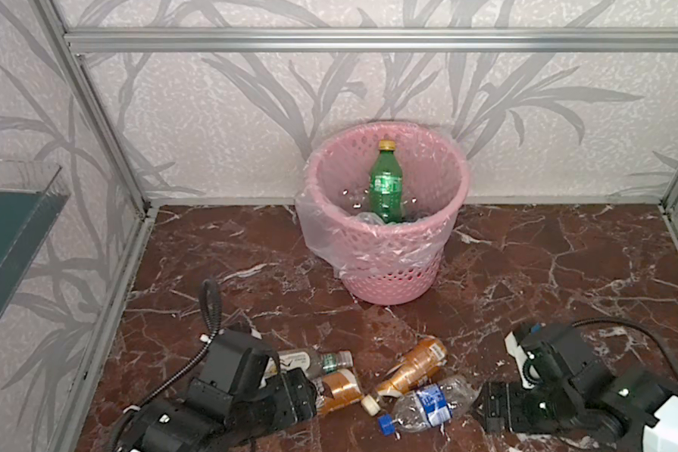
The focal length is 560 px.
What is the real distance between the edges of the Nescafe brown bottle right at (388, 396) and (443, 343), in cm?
12.5
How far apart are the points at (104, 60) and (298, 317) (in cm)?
58.9
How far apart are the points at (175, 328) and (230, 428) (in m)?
0.53
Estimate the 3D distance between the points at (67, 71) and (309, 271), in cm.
56.3
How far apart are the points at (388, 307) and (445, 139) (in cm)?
32.9
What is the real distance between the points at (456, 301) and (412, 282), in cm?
12.0
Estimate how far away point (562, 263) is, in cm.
114.3
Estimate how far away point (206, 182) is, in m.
1.25
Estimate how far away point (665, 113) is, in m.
1.12
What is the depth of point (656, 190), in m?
1.28
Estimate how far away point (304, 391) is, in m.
0.71
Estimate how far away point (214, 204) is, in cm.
125.3
